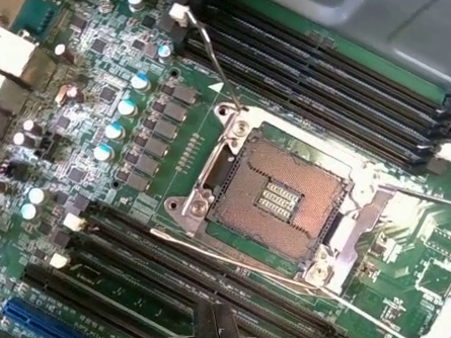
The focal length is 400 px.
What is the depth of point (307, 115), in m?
0.203
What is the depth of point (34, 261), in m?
0.216
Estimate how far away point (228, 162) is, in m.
0.209
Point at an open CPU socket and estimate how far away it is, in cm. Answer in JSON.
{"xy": [284, 198], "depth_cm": 20.8}
